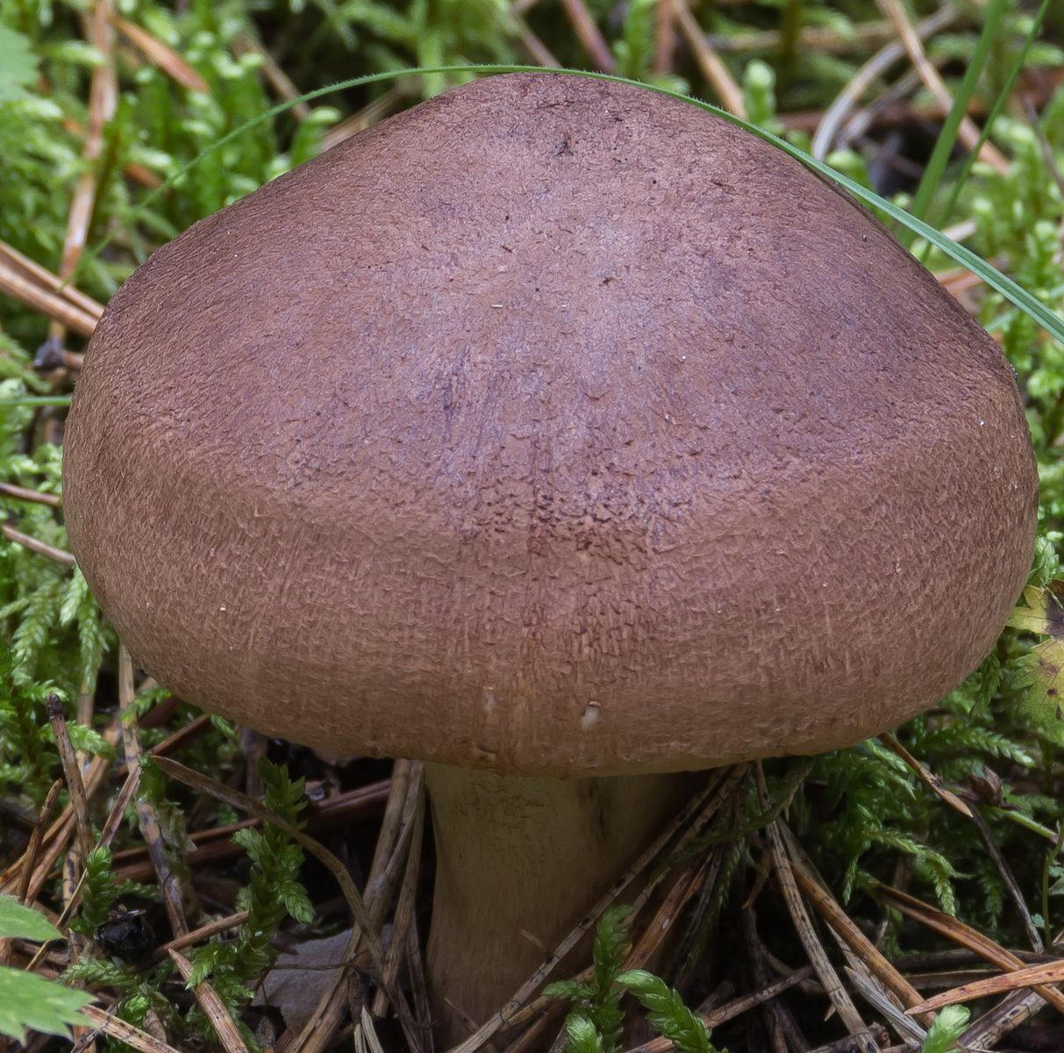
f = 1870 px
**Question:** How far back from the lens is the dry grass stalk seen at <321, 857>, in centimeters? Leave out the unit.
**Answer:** 17.0

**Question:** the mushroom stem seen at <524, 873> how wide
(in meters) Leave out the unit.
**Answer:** 0.019

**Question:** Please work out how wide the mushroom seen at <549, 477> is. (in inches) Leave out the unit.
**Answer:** 2.9

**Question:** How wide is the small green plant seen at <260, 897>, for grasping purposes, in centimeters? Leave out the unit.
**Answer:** 0.6

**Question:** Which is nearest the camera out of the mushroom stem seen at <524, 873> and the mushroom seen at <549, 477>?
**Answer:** mushroom

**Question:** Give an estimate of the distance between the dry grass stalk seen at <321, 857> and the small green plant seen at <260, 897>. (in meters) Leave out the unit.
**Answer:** 0.007

